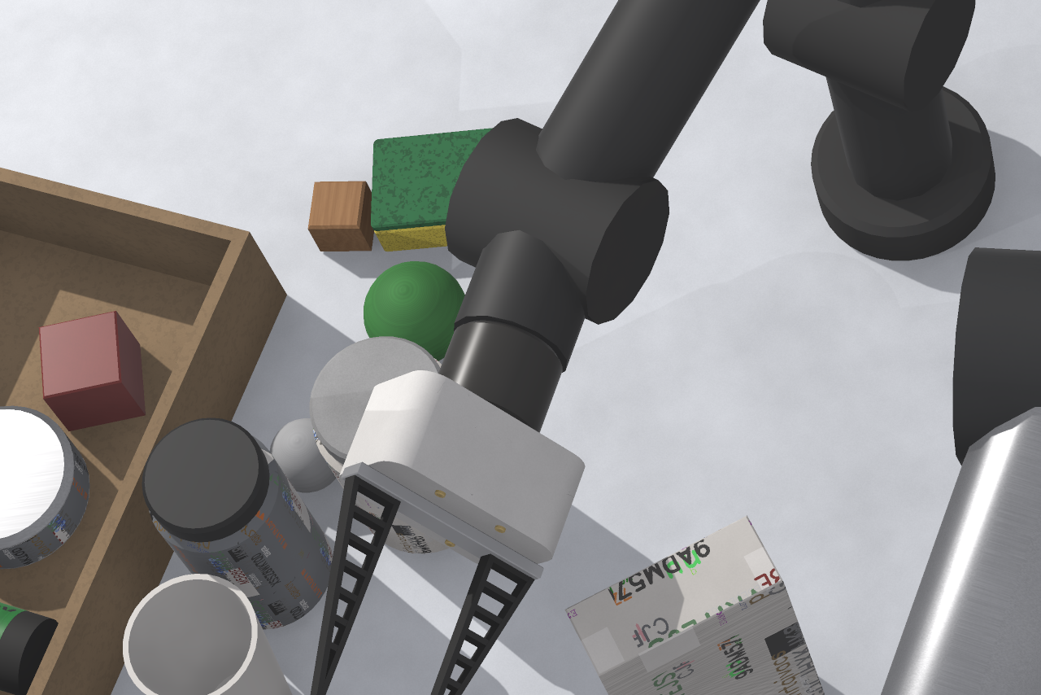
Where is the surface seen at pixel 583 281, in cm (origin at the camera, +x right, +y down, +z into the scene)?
(2.9, -3.0, 151.7)

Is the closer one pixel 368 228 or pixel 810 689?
pixel 810 689

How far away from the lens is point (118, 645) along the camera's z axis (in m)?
1.740

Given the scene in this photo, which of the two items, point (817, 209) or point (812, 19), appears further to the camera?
point (817, 209)

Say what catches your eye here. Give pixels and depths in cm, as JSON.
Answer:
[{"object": "cube", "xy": [341, 216], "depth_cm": 181.1}]

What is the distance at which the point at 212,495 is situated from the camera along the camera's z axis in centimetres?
163.5

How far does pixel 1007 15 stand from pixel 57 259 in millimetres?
550

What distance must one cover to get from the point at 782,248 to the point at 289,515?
31.3cm

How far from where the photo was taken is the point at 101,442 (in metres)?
1.811

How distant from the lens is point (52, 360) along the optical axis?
5.868ft

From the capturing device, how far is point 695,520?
172.0cm

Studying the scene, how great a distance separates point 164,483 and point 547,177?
10.50 inches

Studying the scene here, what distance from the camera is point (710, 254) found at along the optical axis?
5.863 ft

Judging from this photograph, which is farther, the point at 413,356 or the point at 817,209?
the point at 817,209

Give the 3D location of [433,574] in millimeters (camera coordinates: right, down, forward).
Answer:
(-46, 120, 1737)

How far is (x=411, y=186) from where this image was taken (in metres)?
1.808

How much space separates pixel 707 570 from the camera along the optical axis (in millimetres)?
1493

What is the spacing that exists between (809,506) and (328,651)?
35.9 cm
